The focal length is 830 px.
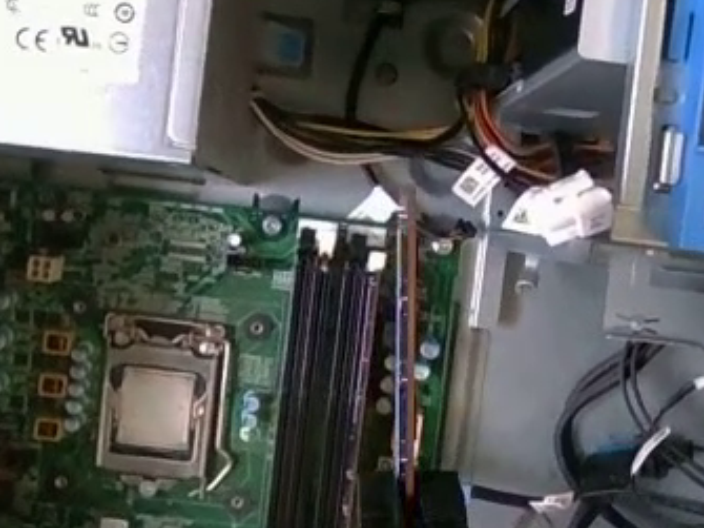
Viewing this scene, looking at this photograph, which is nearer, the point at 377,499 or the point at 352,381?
the point at 377,499

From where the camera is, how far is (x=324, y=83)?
35.5 cm

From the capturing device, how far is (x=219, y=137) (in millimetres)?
246

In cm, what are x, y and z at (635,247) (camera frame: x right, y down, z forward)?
(7.3, -0.4, 21.5)

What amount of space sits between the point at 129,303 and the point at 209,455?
2.83 inches

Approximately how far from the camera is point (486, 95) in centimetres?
30.5

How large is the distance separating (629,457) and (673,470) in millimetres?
23

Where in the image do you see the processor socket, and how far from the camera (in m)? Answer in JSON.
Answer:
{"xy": [158, 409], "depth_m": 0.346}

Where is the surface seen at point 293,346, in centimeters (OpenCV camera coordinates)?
(-2.4, 3.4, 34.6)

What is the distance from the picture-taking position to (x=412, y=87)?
358mm

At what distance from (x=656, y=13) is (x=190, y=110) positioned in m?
0.117

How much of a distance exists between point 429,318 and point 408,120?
0.085 metres

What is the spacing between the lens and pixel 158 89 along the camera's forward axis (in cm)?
20.3

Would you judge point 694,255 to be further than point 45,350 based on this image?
No

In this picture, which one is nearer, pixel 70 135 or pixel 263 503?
pixel 70 135

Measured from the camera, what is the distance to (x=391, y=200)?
351 mm

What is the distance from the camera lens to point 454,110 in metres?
0.360

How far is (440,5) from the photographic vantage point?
35.6 centimetres
